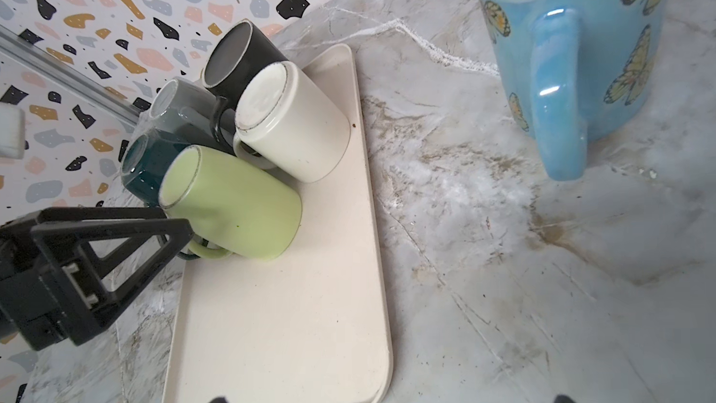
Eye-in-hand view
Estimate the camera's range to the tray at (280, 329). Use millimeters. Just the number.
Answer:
298
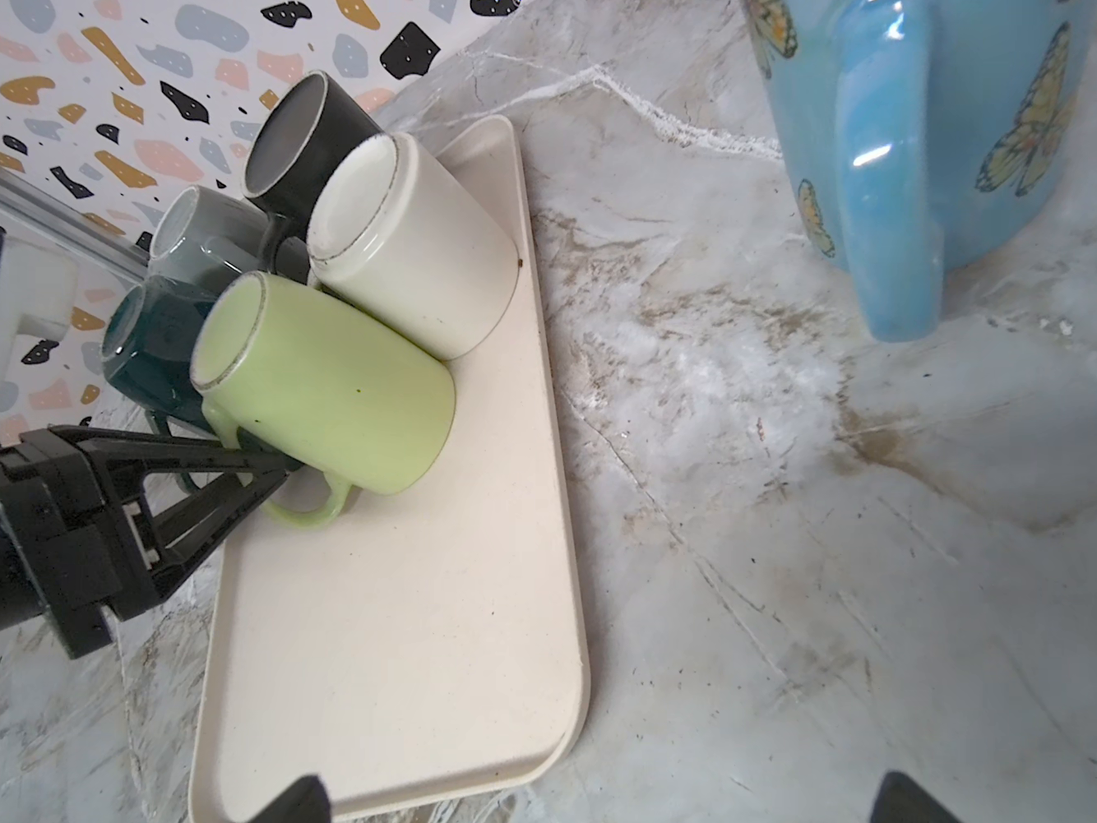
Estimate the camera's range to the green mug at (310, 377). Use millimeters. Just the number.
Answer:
259
